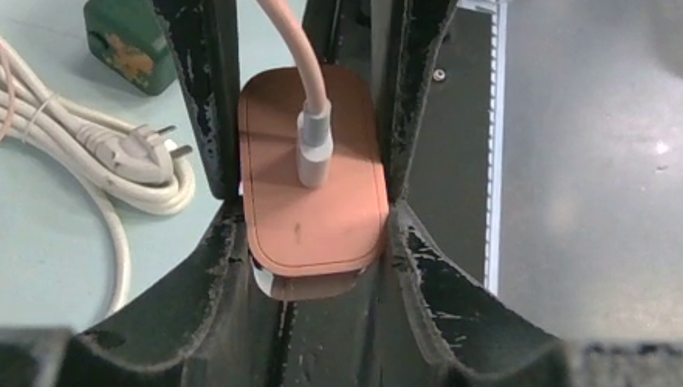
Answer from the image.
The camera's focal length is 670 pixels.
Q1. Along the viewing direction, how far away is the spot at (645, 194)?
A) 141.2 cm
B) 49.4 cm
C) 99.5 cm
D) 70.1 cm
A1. B) 49.4 cm

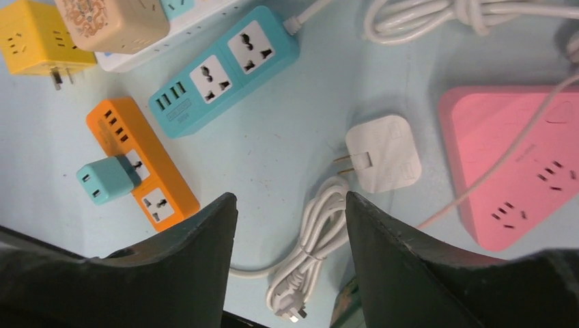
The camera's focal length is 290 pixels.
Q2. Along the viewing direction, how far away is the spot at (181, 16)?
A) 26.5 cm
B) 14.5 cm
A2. A) 26.5 cm

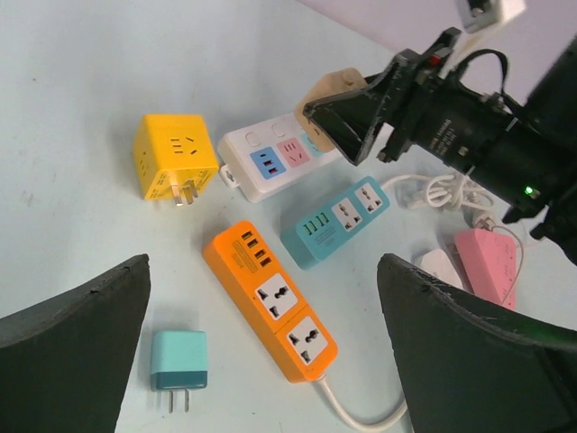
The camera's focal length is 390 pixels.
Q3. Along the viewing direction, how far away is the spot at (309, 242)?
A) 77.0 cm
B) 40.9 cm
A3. B) 40.9 cm

